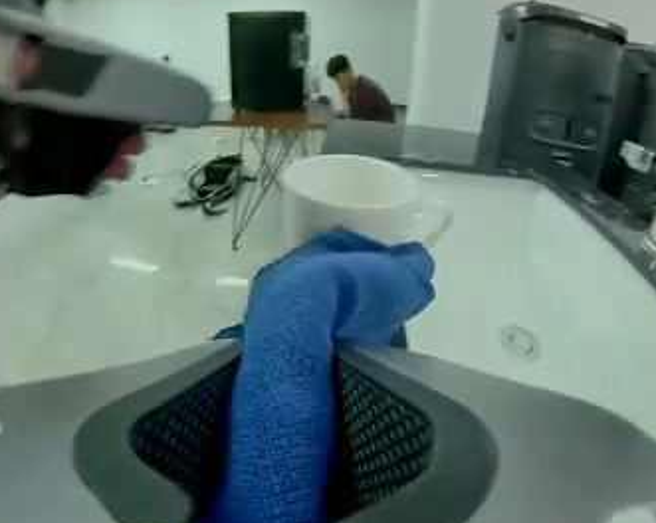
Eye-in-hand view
Report the depth value at the point at (x=82, y=22). [cm] Answer: 282.6 cm
Would the cloth located at (x=292, y=375) be more than 4 cm from the camera in this shot? (Y/N) Answer: Y
How far from the camera would you say the point at (x=292, y=20) is in cm? Answer: 107.1 cm
How far from the cloth located at (x=292, y=375) is the point at (x=82, y=22) in cm? Answer: 602.9 cm
How far is the point at (x=542, y=111) from where the picture was taken in cm? Answer: 101.3 cm
Tell me if the point at (x=476, y=292) is farther away than the point at (x=201, y=183). (Y/N) Answer: N
